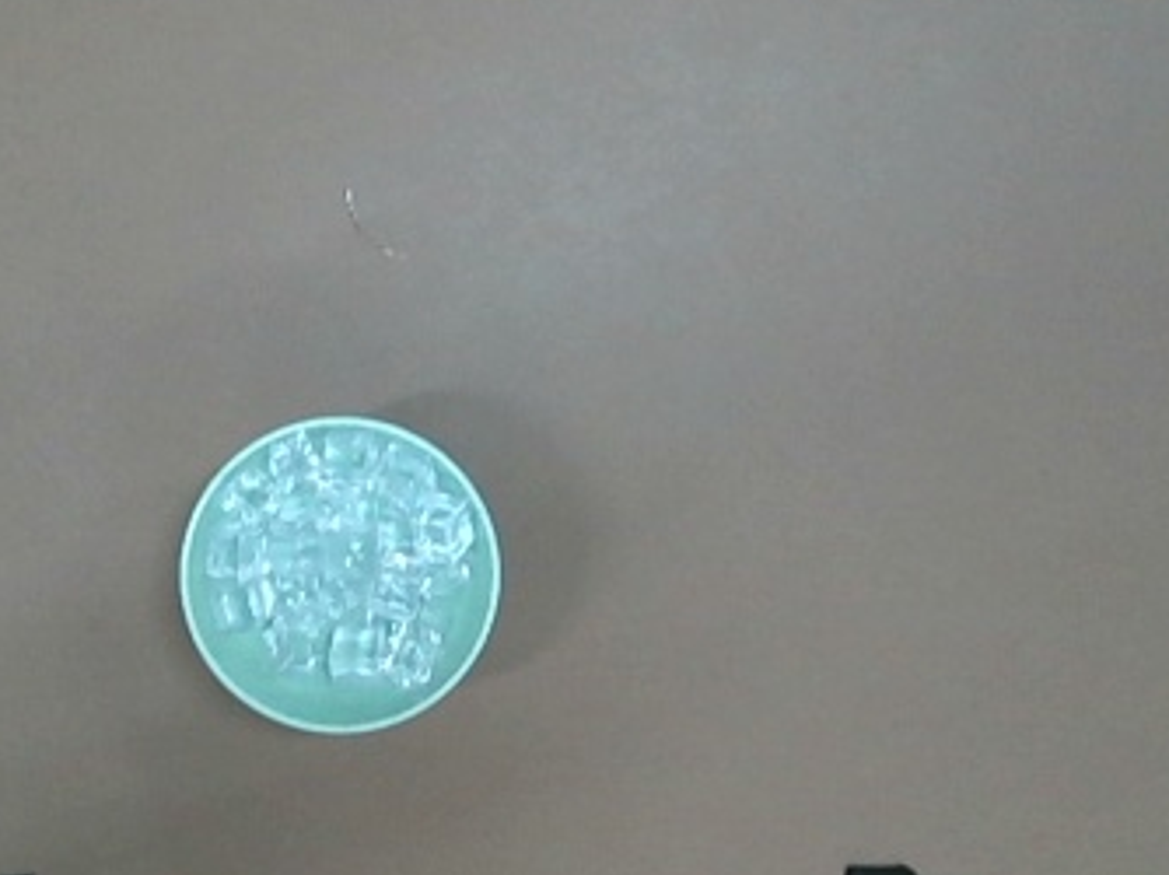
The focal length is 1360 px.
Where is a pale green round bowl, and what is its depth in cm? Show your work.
Location: (306, 701)
Edge pixels: (180, 575), (498, 575)
Span in pixels = 498 - 180 = 318 px
True span ≈ 13.4 cm
Distance from the camera = focal length * true span / span in pixels = 1360 * 13.4 / 318 = 57.3 cm
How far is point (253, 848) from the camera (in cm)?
62.6
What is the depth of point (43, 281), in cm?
61.1
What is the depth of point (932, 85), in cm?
63.2
